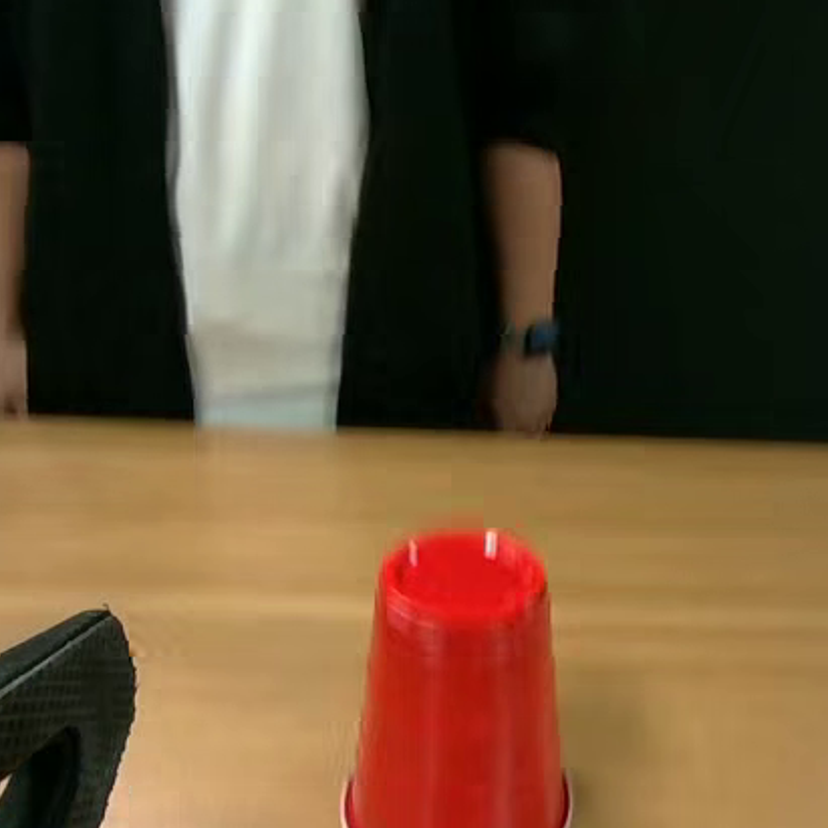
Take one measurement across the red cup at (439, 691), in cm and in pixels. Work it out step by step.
Actual size ≈ 7.0 cm
Opposite edges: (367, 691), (555, 691)
Apparent size = 555 - 367 = 188 px
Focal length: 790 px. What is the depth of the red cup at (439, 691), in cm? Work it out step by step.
Distance = focal length × actual size / apparent size = 790 × 7.0 / 188 = 29.4 cm
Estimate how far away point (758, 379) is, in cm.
91.0
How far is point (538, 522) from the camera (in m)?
0.546
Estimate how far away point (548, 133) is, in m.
0.720
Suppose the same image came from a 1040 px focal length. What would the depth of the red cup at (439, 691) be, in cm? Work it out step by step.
Distance = focal length × actual size / apparent size = 1040 × 7.0 / 188 = 38.7 cm
